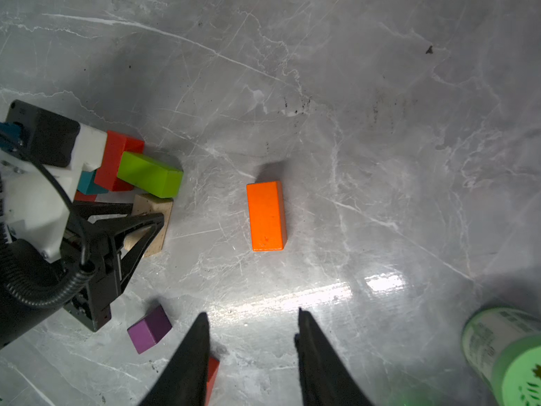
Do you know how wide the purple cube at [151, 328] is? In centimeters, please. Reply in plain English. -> Close to 3.0 cm.
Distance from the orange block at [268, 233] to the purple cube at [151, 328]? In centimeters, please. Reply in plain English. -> It comes to 17.0 cm.
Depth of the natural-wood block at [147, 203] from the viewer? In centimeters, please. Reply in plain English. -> It's roughly 25.9 cm from the lens.
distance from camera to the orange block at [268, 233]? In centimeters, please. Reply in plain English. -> Around 21.8 cm.
